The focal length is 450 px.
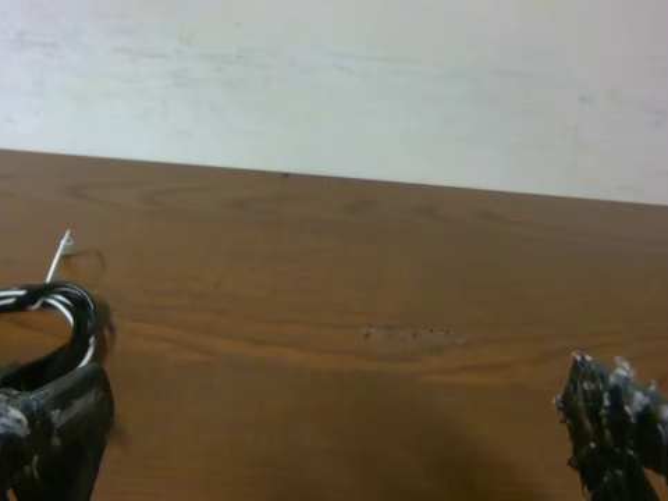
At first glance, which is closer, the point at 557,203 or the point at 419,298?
the point at 419,298

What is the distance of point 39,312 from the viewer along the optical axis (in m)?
0.350

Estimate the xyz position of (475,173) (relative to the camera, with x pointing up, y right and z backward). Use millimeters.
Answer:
(103, 189, -606)

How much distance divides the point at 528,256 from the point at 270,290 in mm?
273

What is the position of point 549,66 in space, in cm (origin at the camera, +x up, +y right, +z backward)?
(21.9, 25.5, -53.4)

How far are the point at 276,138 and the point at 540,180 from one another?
358mm

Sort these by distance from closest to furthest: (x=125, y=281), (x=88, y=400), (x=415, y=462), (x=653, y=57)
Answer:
(x=88, y=400), (x=415, y=462), (x=125, y=281), (x=653, y=57)

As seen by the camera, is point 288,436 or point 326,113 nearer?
point 288,436

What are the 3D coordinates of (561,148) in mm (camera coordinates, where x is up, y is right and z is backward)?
(132, 294, -584)

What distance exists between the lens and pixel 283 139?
59.1 cm

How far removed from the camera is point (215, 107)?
0.573 m

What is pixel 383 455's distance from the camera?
0.886ft

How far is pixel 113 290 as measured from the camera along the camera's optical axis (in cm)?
38.0

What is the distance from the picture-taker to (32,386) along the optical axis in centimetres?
27.2

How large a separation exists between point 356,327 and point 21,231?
1.150ft

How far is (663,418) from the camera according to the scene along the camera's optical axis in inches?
2.76

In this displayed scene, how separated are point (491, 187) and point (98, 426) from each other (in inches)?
23.65

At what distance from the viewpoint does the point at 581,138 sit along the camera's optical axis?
1.891 ft

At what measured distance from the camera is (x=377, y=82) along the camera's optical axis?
551 mm

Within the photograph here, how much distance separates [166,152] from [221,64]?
0.471 ft

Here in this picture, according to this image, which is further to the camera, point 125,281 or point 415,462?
point 125,281

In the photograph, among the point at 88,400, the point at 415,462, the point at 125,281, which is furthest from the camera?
the point at 125,281

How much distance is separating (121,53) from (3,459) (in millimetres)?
591
